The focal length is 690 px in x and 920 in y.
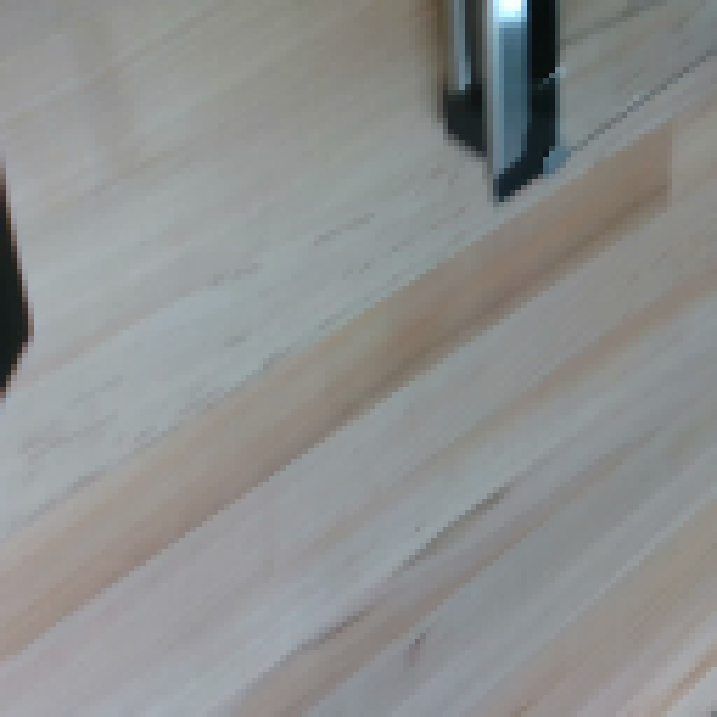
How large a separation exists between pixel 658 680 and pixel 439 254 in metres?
0.34

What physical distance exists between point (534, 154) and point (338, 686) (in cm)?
21.7

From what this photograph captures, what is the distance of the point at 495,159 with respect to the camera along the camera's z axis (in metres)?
0.23

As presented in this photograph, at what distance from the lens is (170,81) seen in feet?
0.72

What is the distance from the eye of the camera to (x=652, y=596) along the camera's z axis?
45.7cm

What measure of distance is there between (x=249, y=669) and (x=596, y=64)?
247 mm

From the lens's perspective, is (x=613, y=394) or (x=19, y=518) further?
(x=613, y=394)

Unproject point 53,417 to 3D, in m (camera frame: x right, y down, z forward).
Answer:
(-0.104, 0.015, 0.236)

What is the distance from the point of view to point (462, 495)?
34.1 centimetres

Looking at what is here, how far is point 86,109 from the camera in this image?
21.0cm

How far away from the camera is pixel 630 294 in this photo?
0.35 meters

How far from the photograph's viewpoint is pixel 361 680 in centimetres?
35.2

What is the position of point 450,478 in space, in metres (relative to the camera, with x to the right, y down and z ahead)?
(0.044, 0.044, 0.334)

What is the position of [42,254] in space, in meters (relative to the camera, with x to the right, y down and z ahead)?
(-0.099, -0.024, 0.218)

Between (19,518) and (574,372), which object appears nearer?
(19,518)

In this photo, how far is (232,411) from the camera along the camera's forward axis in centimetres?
26.7

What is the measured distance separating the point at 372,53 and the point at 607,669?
1.166 ft

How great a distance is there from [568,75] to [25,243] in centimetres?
21.0

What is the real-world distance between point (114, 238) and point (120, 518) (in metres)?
0.08

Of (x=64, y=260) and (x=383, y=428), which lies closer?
(x=64, y=260)

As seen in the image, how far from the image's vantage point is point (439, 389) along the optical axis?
312 millimetres
